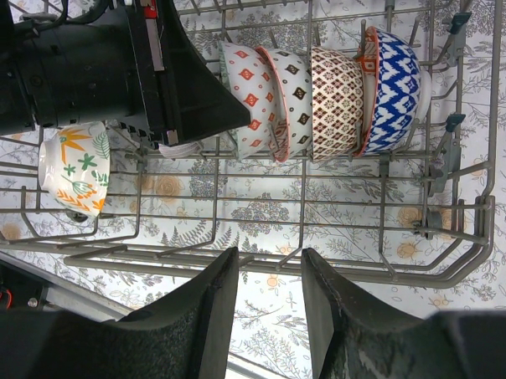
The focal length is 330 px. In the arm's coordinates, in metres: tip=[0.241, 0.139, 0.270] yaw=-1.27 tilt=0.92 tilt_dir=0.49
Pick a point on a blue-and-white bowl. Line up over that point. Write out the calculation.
Blue-and-white bowl: pixel (389, 58)
Where the gripper would land: (323, 224)
Offset right in the image ≈ 0.066 m
Offset up in the image ≈ 0.136 m
Image right, in the arm's axes = (cos(yaw), sin(yaw)) = (cos(-1.27), sin(-1.27)) = (0.296, -0.955)
Image up, in the arm's axes = (-sin(yaw), cos(yaw)) = (0.955, 0.296)
Move = offset right × image right + offset up × image up = 0.066 × (0.296, -0.955) + 0.136 × (0.955, 0.296) = (0.149, -0.023) m
Goal = tip + move = (0.241, 0.139) + (0.149, -0.023) = (0.390, 0.116) m
Distance to move = √(0.149² + (-0.023)²) = 0.151 m
Lined up already (within 0.02 m)? 0.151 ≥ 0.02, so no
